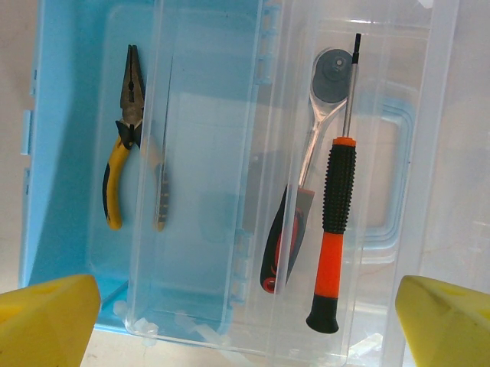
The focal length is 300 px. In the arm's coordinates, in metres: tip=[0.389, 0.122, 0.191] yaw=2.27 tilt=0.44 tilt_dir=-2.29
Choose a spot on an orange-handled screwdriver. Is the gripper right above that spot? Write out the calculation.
Orange-handled screwdriver: at (337, 183)
Going straight down, the gripper lands at: (258, 231)
Gap right in the picture ≈ 0.039 m
Gap up in the picture ≈ 0.031 m
Picture right, in the arm's axes = (cos(yaw), sin(yaw)) = (cos(2.27), sin(2.27)) = (-0.644, 0.765)
Picture up, in the arm's axes = (-sin(yaw), cos(yaw)) = (-0.765, -0.644)
Move = gap right × picture right + gap up × picture up = 0.039 × (-0.644, 0.765) + 0.031 × (-0.765, -0.644) = (-0.049, 0.010) m
Target = tip + move = (0.389, 0.122) + (-0.049, 0.010) = (0.340, 0.132) m
Distance to move = √((-0.049)² + 0.010²) = 0.050 m
Lined up (within 0.02 m)? 0.050 ≥ 0.02, so no
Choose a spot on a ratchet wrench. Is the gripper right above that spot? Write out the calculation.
Ratchet wrench: at (306, 164)
Going straight down, the gripper lands at: (258, 231)
Gap right in the picture ≈ 0.028 m
Gap up in the picture ≈ 0.041 m
Picture right, in the arm's axes = (cos(yaw), sin(yaw)) = (cos(2.27), sin(2.27)) = (-0.644, 0.765)
Picture up, in the arm's axes = (-sin(yaw), cos(yaw)) = (-0.765, -0.644)
Move = gap right × picture right + gap up × picture up = 0.028 × (-0.644, 0.765) + 0.041 × (-0.765, -0.644) = (-0.049, -0.005) m
Target = tip + move = (0.389, 0.122) + (-0.049, -0.005) = (0.340, 0.117) m
Distance to move = √((-0.049)² + (-0.005)²) = 0.049 m
Lined up (within 0.02 m)? 0.049 ≥ 0.02, so no
